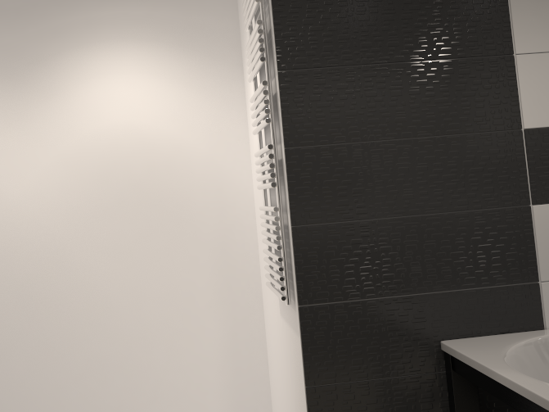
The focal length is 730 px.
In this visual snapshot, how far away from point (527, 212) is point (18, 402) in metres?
2.56

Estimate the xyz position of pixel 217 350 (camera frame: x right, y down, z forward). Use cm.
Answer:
(-29, 73, 375)

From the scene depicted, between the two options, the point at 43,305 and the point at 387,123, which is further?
the point at 43,305

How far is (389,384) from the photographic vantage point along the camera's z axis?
8.67 feet

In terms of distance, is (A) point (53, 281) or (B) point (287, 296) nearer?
(B) point (287, 296)

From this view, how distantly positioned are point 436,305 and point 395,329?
6.8 inches

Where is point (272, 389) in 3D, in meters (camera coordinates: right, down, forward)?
(-0.01, 0.90, 3.68)

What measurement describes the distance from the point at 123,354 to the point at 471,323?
1.81 m

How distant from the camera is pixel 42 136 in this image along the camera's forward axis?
3632 mm

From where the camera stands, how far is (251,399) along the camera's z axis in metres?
3.78

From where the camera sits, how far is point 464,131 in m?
2.67

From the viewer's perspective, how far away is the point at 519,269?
270cm

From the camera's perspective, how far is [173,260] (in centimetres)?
372

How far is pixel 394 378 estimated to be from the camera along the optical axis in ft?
8.68

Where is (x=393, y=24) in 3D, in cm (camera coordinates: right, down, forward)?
(44, -66, 264)

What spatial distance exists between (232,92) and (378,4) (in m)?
1.28

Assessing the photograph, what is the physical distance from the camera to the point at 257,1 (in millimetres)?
2629

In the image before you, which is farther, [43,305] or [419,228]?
[43,305]

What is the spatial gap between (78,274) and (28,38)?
4.04ft

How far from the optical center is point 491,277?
269 centimetres

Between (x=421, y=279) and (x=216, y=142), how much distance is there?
149 cm
